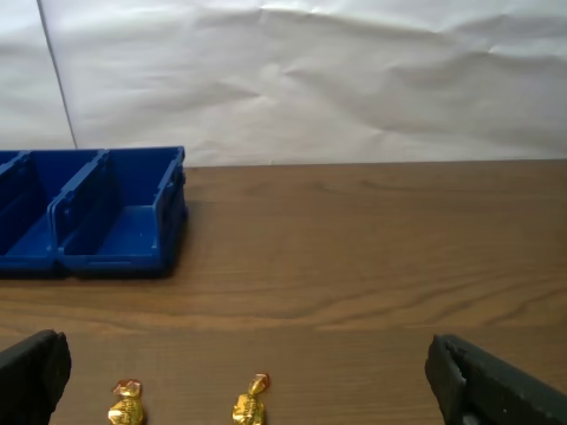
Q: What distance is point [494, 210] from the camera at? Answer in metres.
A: 0.505 m
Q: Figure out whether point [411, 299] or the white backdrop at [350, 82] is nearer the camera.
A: point [411, 299]
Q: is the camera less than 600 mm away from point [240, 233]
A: yes
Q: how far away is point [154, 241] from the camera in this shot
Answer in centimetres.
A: 34.8 cm
